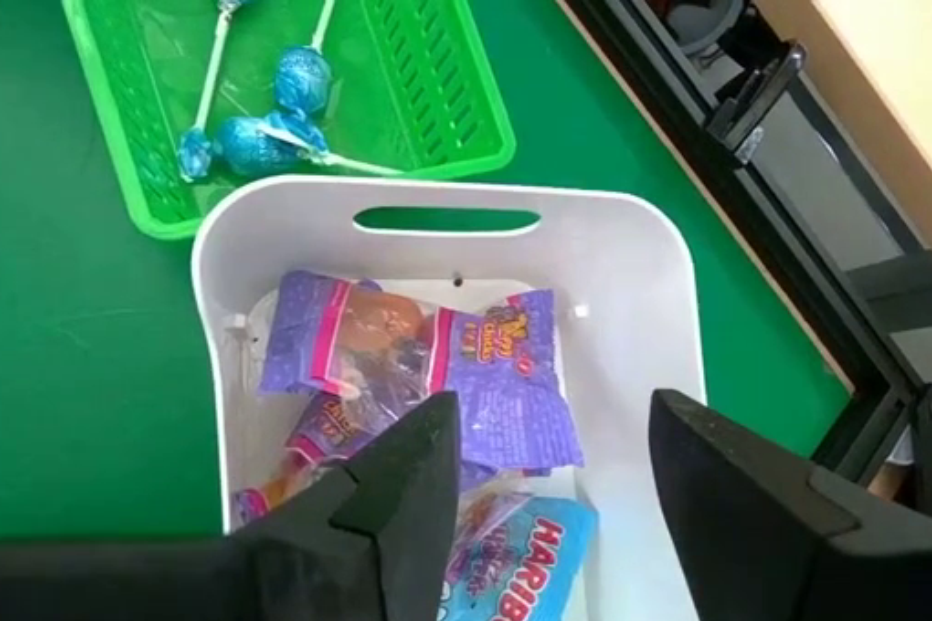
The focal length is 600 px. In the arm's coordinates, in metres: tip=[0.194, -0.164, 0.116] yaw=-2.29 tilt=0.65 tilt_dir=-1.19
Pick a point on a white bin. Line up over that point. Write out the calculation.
White bin: pixel (280, 238)
Going straight down, the gripper lands at: (418, 440)
Error right in the picture: about -0.052 m
Error up in the picture: about 0.055 m
Picture right, in the arm's axes = (cos(yaw), sin(yaw)) = (cos(-2.29), sin(-2.29)) = (-0.659, -0.752)
Picture up, in the arm's axes = (-sin(yaw), cos(yaw)) = (0.752, -0.659)
Move = error right * picture right + error up * picture up = -0.052 * (-0.659, -0.752) + 0.055 * (0.752, -0.659) = (0.076, 0.003) m
Target = tip + move = (0.194, -0.164) + (0.076, 0.003) = (0.270, -0.161) m
Distance to move = sqrt(0.076^2 + 0.003^2) = 0.076 m
Lined up before moving (within 0.02 m)? 0.076 >= 0.02, so no
